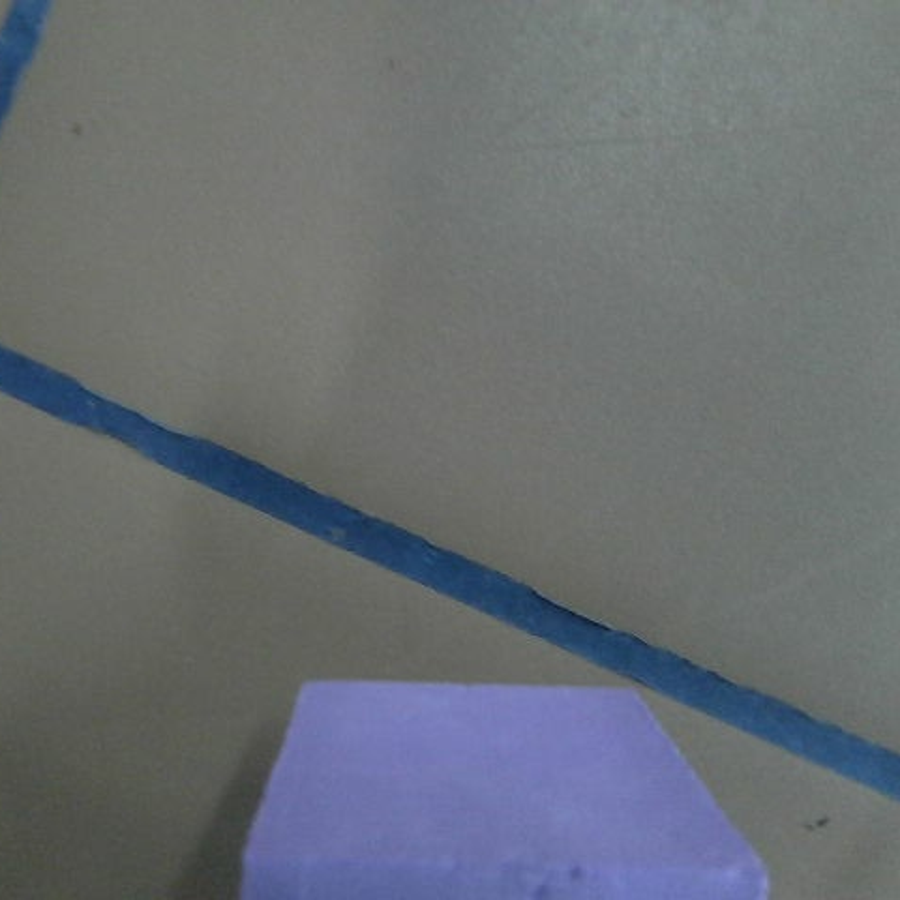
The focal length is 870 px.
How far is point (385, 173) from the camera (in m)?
0.20
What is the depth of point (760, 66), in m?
0.20
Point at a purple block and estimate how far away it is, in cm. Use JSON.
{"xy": [415, 792], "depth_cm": 12.0}
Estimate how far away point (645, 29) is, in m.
0.20
